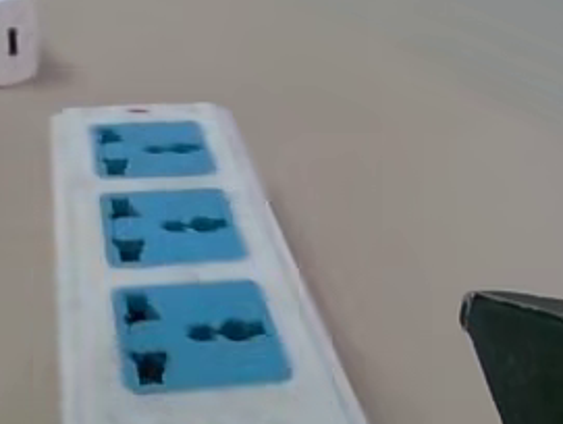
**Question:** How far does the camera sit from the strip at pixel [198, 337] in m?
**Answer:** Close to 0.178 m.

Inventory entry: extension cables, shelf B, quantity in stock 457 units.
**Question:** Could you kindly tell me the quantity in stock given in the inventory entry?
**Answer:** The quantity in stock is 457 units.

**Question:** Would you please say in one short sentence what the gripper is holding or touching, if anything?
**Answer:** The visible part of the gripper does not appear to be holding or touching anything.

**Question:** Measure the straight-line distance from point [158, 161] to the strip at pixel [198, 337]. (in m)
**Answer:** About 0.076 m, straight-line.

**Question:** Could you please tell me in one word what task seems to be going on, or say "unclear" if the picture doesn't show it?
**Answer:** Unclear

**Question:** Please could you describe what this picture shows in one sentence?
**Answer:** A white power strip with three blue socket panels lies on a plain beige surface, with part of a white object at the upper left and a dark gripper finger at the lower right.

